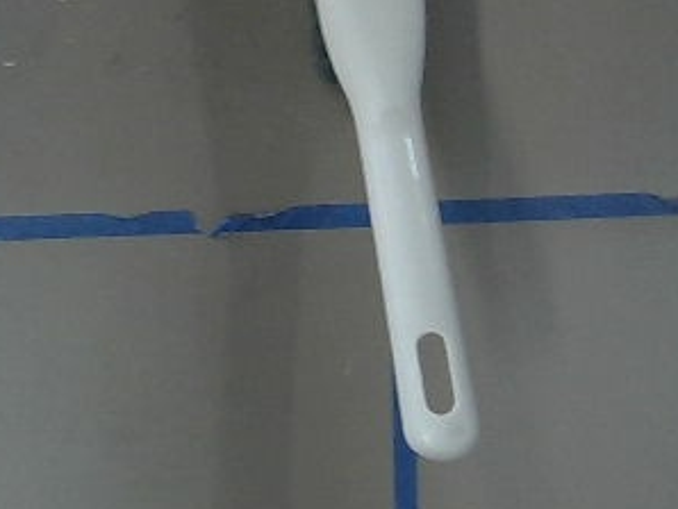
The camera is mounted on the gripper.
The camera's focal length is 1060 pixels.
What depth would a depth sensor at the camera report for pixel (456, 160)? 44.0 cm from the camera.
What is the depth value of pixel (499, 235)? Approximately 44.6 cm.
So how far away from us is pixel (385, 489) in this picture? It's about 45.0 cm away.
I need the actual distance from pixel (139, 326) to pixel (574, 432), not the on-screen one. Looks like 18.7 cm.
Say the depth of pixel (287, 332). 43.8 cm from the camera.
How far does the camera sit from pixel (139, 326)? I'd estimate 42.9 cm.
